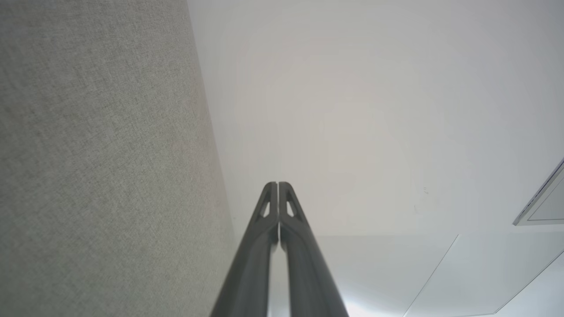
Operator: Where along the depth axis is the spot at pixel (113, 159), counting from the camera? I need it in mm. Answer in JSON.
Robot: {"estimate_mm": 169}
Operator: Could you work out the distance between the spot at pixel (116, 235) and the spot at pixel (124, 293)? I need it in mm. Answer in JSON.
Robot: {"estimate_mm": 54}
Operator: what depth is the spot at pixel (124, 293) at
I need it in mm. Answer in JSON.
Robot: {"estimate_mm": 179}
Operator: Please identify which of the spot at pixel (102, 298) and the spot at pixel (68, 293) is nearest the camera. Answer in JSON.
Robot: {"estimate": "spot at pixel (68, 293)"}
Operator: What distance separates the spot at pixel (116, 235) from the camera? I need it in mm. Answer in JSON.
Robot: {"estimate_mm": 172}
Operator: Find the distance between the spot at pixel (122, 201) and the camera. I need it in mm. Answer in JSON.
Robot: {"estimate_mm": 179}
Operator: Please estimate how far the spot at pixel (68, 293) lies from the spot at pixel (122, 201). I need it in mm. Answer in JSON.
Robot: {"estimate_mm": 68}
